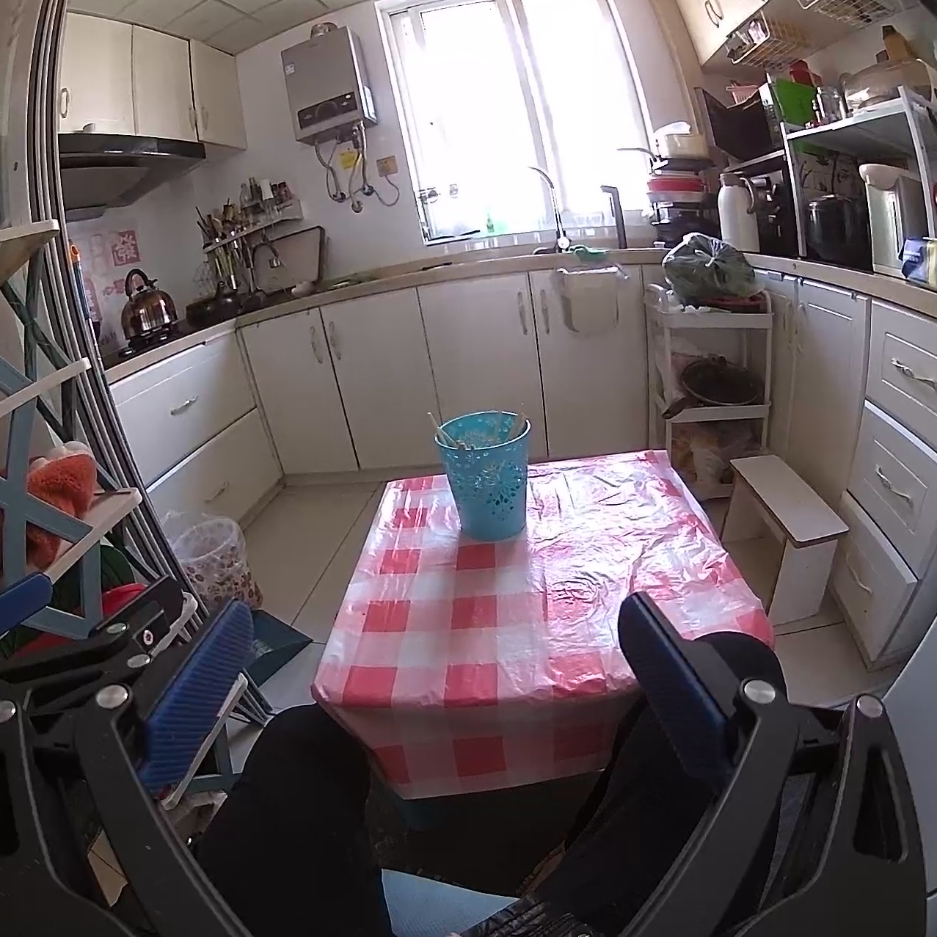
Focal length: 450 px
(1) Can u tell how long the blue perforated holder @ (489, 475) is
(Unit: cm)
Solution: 19.6 cm.
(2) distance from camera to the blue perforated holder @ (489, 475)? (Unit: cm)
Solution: 59.8 cm.
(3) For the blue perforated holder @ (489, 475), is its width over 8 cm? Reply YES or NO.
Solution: YES.
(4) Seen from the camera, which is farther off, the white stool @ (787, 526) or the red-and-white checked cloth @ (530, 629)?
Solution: The white stool.
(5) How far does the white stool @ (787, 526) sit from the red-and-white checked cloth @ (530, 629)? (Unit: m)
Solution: 0.688 m.
